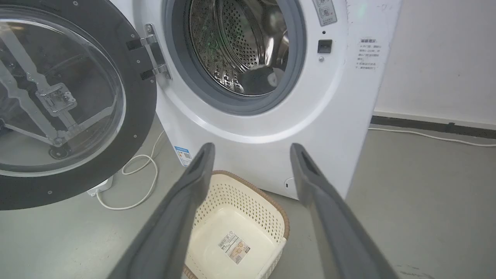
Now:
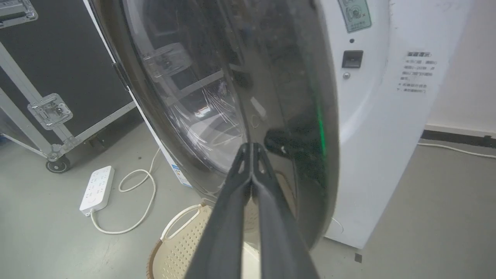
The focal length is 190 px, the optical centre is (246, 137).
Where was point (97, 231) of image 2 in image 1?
[103, 208]
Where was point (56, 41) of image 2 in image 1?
hidden
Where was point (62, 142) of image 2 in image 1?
[67, 129]
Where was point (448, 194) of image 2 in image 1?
[417, 171]
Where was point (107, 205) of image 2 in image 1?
[111, 186]
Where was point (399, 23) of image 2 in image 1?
[354, 19]
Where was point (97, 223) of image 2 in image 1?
[103, 201]
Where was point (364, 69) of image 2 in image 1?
[333, 53]
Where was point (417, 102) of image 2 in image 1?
[370, 77]
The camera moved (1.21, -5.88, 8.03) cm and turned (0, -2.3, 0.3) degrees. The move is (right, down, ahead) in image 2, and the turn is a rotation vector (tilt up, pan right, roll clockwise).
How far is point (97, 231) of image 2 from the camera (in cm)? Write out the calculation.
Same point in image 1: (103, 208)
Lens distortion: too large to triangulate
Estimated depth: about 65.4 cm
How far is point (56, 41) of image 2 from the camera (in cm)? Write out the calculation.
Same point in image 1: hidden, so can't triangulate
Estimated depth: about 75.9 cm
